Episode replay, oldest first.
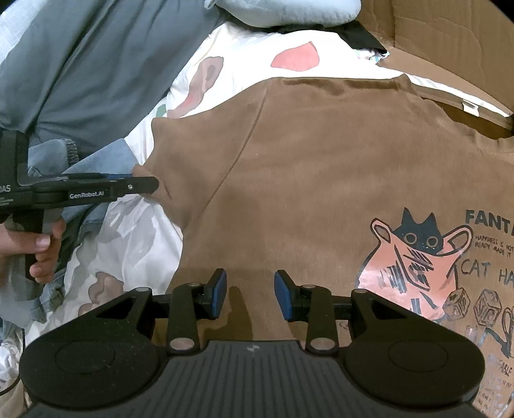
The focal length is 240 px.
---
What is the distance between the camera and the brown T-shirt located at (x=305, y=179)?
22.1 centimeters
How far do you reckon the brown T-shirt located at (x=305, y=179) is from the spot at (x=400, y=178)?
9.4 centimeters
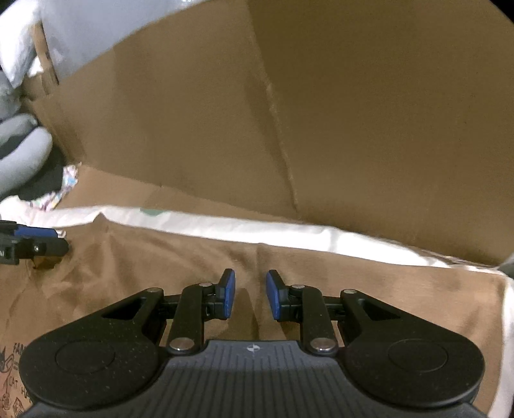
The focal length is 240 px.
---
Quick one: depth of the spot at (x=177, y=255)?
18.2 centimeters
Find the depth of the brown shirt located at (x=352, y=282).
13.1 centimeters
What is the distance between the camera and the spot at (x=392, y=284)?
12.3 centimeters
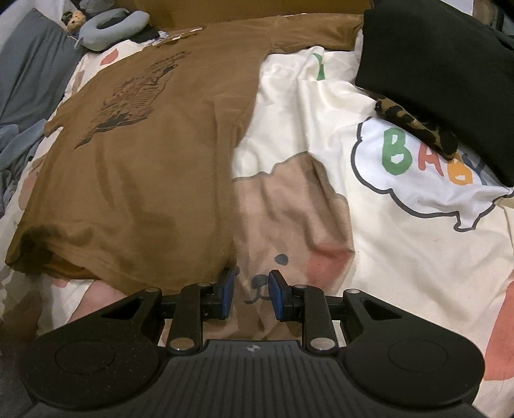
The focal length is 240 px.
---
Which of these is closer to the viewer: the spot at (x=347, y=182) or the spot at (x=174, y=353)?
The spot at (x=174, y=353)
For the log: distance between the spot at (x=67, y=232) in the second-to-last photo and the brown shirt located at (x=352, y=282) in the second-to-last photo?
34.0 centimeters
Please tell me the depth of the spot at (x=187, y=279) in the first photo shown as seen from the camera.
19.9 centimeters
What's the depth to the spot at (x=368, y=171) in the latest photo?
17.5 centimeters
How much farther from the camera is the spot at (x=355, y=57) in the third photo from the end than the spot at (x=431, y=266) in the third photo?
15.2 centimeters
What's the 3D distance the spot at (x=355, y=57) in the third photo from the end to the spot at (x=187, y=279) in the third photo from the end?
38.2 centimeters
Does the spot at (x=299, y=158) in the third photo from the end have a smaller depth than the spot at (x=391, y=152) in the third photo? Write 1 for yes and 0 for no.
0
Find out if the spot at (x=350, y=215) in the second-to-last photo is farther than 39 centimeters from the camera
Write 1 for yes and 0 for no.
0
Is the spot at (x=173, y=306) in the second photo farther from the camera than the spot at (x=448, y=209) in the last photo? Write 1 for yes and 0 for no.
0
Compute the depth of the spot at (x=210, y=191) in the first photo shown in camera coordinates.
24.4 centimeters
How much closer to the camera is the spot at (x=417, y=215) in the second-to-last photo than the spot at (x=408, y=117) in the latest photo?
2.3 centimeters
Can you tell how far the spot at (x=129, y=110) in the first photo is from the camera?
39.8 centimeters
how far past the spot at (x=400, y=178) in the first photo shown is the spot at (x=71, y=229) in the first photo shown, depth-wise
9.7 centimeters
